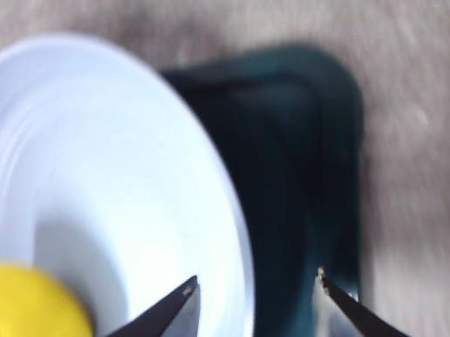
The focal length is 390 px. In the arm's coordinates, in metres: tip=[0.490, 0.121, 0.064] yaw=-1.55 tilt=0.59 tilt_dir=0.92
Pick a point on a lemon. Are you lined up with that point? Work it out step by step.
Lemon: at (27, 318)
Spot straight below the gripper: (302, 284)
Error right in the image ≈ -0.120 m
Error up in the image ≈ -0.022 m
Image right, in the arm's axes = (cos(yaw), sin(yaw)) = (cos(-1.55), sin(-1.55)) = (0.021, -1.000)
Image up, in the arm's axes = (-sin(yaw), cos(yaw)) = (1.000, 0.021)
Move = error right × image right + error up × image up = -0.120 × (0.021, -1.000) + (-0.022) × (1.000, 0.021) = (-0.025, 0.120) m
Goal = tip + move = (0.490, 0.121) + (-0.025, 0.120) = (0.465, 0.241) m
Length of the move = √((-0.025)² + 0.120²) = 0.123 m
Lined up (within 0.02 m)? 0.123 ≥ 0.02, so no
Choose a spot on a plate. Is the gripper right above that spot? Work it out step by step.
Plate: at (103, 189)
Spot straight below the gripper: (302, 284)
Error right in the image ≈ -0.097 m
Error up in the image ≈ 0.037 m
Image right, in the arm's axes = (cos(yaw), sin(yaw)) = (cos(-1.55), sin(-1.55)) = (0.021, -1.000)
Image up, in the arm's axes = (-sin(yaw), cos(yaw)) = (1.000, 0.021)
Move = error right × image right + error up × image up = -0.097 × (0.021, -1.000) + 0.037 × (1.000, 0.021) = (0.035, 0.098) m
Goal = tip + move = (0.490, 0.121) + (0.035, 0.098) = (0.525, 0.219) m
Length of the move = √(0.035² + 0.098²) = 0.104 m
Lined up (within 0.02 m)? 0.104 ≥ 0.02, so no
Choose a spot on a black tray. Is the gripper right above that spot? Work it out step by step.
Black tray: at (279, 110)
Spot straight below the gripper: (302, 284)
Error right in the image ≈ -0.008 m
Error up in the image ≈ 0.067 m
Image right, in the arm's axes = (cos(yaw), sin(yaw)) = (cos(-1.55), sin(-1.55)) = (0.021, -1.000)
Image up, in the arm's axes = (-sin(yaw), cos(yaw)) = (1.000, 0.021)
Move = error right × image right + error up × image up = -0.008 × (0.021, -1.000) + 0.067 × (1.000, 0.021) = (0.067, 0.009) m
Goal = tip + move = (0.490, 0.121) + (0.067, 0.009) = (0.557, 0.130) m
Length of the move = √(0.067² + 0.009²) = 0.068 m
Lined up (within 0.02 m)? 0.068 ≥ 0.02, so no
